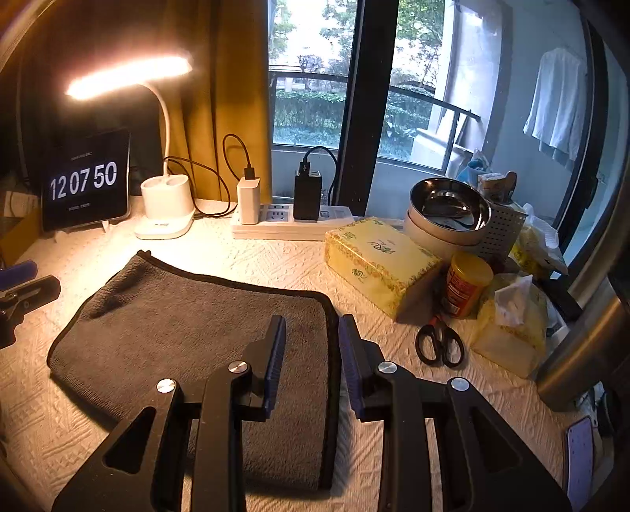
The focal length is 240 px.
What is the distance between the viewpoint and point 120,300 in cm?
21.0

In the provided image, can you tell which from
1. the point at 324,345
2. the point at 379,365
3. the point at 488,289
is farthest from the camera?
the point at 488,289

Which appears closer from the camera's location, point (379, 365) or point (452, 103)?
point (379, 365)

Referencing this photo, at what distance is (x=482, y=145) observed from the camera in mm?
1520

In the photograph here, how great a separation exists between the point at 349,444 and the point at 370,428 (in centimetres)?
2.3

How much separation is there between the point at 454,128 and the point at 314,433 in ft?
7.607

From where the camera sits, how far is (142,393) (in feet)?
0.447

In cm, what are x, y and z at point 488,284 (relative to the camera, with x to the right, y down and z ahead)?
(20.0, 3.0, 22.1)

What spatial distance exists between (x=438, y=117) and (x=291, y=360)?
7.879 ft

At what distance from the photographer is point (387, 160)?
193.4 centimetres

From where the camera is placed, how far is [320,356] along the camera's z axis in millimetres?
202

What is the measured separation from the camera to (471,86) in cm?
144.8

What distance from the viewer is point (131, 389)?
0.446ft

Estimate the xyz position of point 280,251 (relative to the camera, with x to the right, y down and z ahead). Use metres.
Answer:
(-0.044, -0.008, 0.336)

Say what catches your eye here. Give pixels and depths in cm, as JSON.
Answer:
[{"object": "power strip", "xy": [291, 225], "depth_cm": 35.0}, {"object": "can", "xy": [467, 284], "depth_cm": 22.8}, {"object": "towel", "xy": [189, 327], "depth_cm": 21.1}, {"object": "yellow tissue box", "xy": [378, 264], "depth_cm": 24.8}]

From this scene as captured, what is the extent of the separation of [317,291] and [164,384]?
226mm

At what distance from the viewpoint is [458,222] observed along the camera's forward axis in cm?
28.2

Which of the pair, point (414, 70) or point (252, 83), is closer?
point (252, 83)
